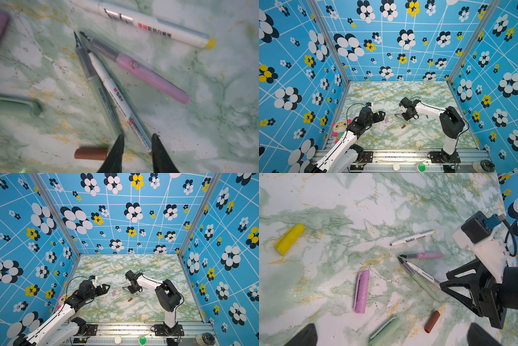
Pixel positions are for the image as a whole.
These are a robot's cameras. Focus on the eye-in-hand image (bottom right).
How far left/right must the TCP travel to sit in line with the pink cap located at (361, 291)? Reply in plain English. The left/right gap between the gripper fingers and the pink cap located at (361, 291) measures 4.0 centimetres left.
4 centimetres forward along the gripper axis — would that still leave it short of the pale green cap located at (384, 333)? yes
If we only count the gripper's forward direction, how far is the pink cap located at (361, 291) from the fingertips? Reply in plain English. The approach depth from the fingertips to the pink cap located at (361, 291) is about 10.9 centimetres.
